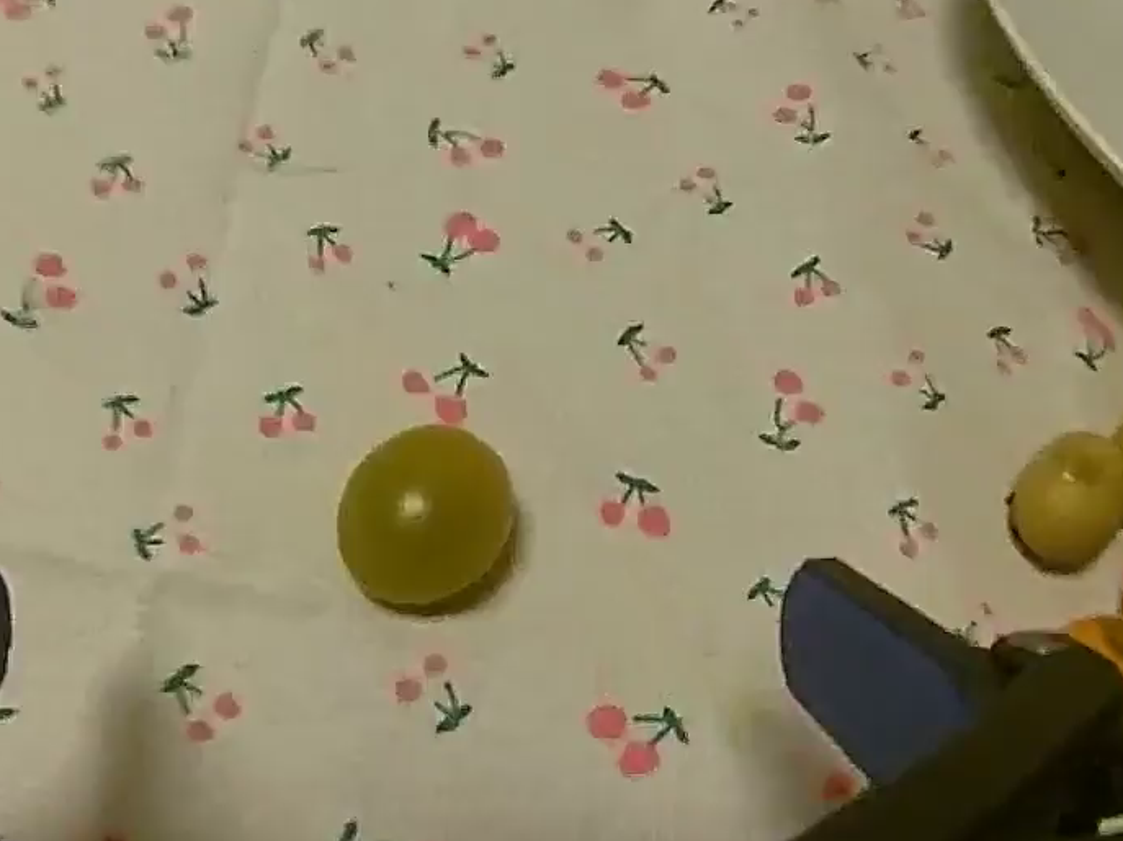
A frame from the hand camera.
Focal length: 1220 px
the green fruit at (429, 507) how wide
Answer in cm. Round it.
3 cm

Is the cherry-print cloth nearer to the camera than the green fruit at (429, 507), or the other way round?
the green fruit

